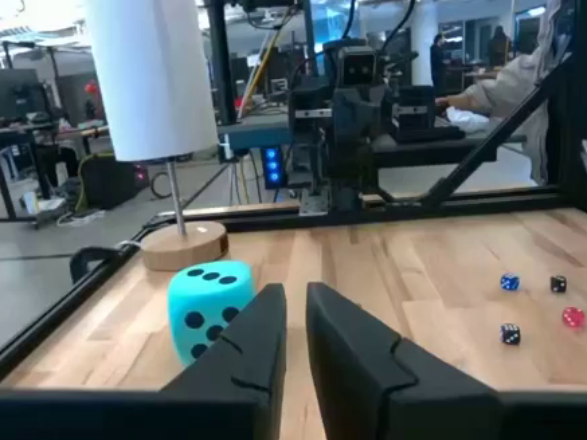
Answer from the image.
(1) Assess if pixel (476,47) is at a larger distance from the camera than pixel (496,345). (Y/N)
Solution: Y.
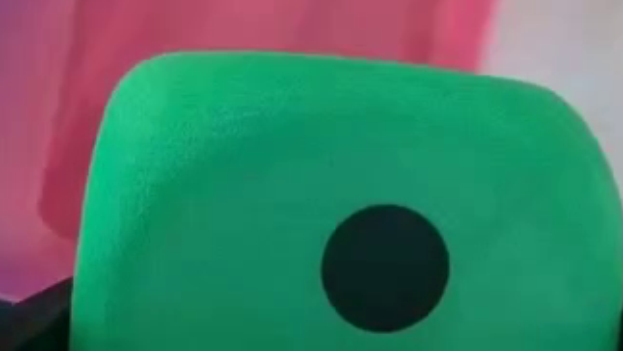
(2) Assess if pixel (541,66) is at a larger distance from the camera than pixel (186,151). (Y/N)
Solution: Y.
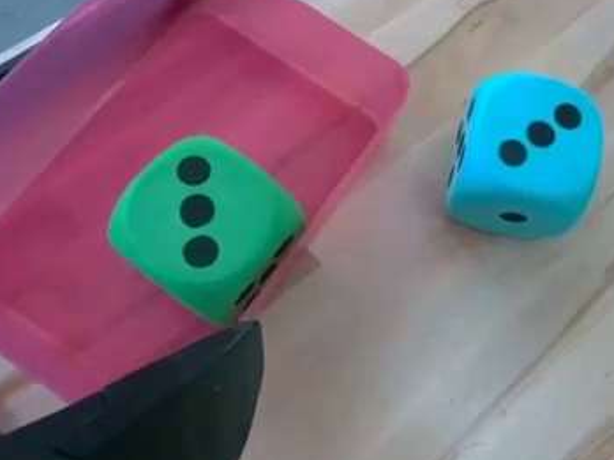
(3) Assess if pixel (194,34) is at a larger distance from the camera than pixel (129,422). (Y/N)
Solution: Y.
